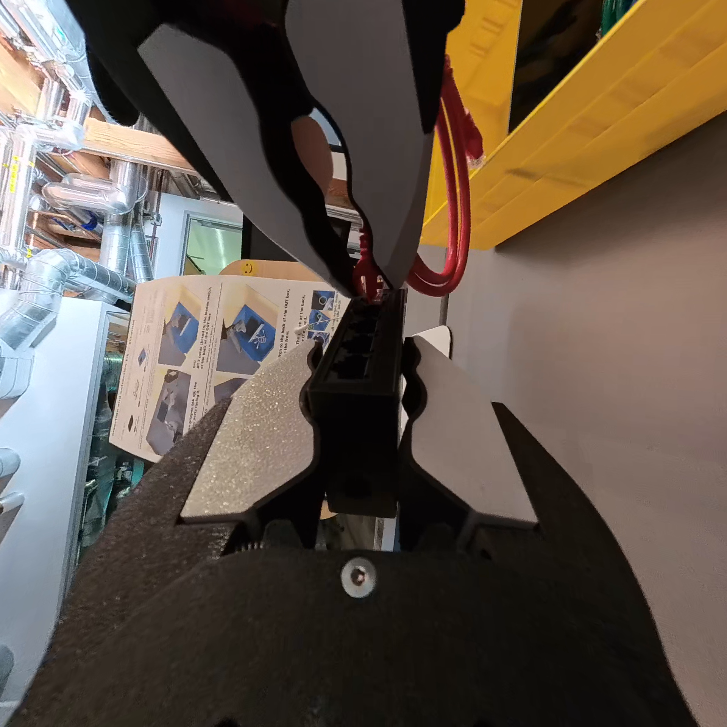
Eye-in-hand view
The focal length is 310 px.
| estimated 3D distance, pixel x=148, y=141 to the grey table at x=609, y=393 | 350 centimetres. |
| measured depth of the grey table at x=609, y=393 | 21 centimetres. |
| estimated depth of the yellow bin at x=582, y=118 | 17 centimetres. |
| the black switch at x=360, y=397 range from camera | 8 centimetres. |
| front-most of pixel x=127, y=388, pixel x=12, y=359 | Pixel x=127, y=388. |
| the plug at x=370, y=281 camera distance | 12 centimetres. |
| nearer the camera, pixel x=583, y=125 or pixel x=148, y=141 | Pixel x=583, y=125. |
| pixel x=528, y=366 depth value | 29 centimetres. |
